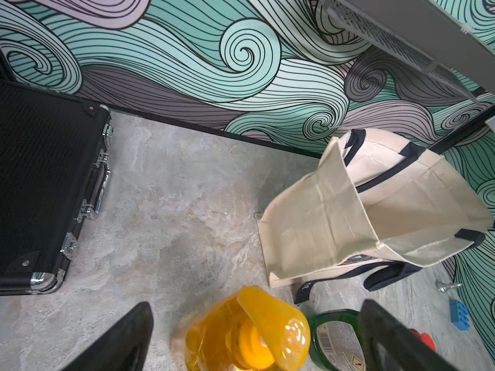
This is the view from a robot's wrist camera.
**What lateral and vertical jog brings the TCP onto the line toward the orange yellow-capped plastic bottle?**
left: 1.2 cm; down: 7.5 cm

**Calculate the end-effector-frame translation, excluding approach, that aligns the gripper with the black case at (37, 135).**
left: 32.9 cm; up: 1.4 cm

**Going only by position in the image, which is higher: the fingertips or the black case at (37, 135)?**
the black case at (37, 135)

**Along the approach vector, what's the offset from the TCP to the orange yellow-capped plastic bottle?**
2.7 cm

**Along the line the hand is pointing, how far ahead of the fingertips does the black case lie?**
25.3 cm

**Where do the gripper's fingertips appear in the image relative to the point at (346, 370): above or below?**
above

